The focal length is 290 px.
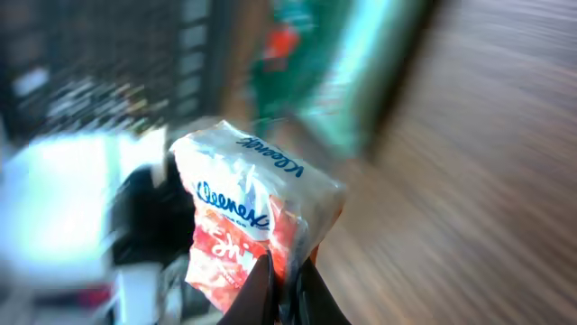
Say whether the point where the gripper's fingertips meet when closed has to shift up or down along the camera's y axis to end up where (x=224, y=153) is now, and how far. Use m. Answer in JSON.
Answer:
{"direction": "up", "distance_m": 0.038}

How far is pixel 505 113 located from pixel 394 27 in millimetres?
69

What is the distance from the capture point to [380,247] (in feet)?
0.605

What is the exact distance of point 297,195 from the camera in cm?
8.6

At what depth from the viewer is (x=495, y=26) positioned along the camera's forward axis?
123mm

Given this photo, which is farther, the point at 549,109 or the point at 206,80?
the point at 206,80

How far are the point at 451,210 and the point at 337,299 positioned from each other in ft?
0.403

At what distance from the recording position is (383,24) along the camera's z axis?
15.2 cm

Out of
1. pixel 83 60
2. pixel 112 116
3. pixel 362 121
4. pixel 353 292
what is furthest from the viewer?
pixel 112 116

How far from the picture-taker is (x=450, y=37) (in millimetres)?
140

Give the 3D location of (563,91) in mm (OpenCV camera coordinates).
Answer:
(101, -25, 105)

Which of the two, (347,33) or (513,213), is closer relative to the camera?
(513,213)

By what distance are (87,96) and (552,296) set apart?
1.538 ft

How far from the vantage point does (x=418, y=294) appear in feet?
0.528

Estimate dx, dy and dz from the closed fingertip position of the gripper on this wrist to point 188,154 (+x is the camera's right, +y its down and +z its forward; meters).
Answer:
(-0.035, -0.037, 0.013)

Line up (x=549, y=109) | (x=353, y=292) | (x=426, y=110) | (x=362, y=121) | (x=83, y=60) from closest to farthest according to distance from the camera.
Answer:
(x=549, y=109) → (x=426, y=110) → (x=362, y=121) → (x=353, y=292) → (x=83, y=60)

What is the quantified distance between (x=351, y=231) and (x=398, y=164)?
6.4cm

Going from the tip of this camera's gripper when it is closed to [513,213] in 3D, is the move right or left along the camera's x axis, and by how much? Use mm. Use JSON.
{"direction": "right", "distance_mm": 95}

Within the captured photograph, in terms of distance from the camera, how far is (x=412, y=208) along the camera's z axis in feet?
0.534

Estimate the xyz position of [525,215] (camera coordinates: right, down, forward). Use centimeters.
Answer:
(9.7, 2.2, 11.7)

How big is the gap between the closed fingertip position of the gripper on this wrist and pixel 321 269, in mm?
159

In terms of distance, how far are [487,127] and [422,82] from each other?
4.1cm

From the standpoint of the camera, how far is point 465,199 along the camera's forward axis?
137 mm

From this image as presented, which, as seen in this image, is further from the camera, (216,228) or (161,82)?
(161,82)

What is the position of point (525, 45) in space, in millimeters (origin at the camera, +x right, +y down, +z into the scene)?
(95, -46, 114)

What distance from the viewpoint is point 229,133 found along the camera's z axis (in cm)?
11.1

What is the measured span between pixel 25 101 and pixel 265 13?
303 mm
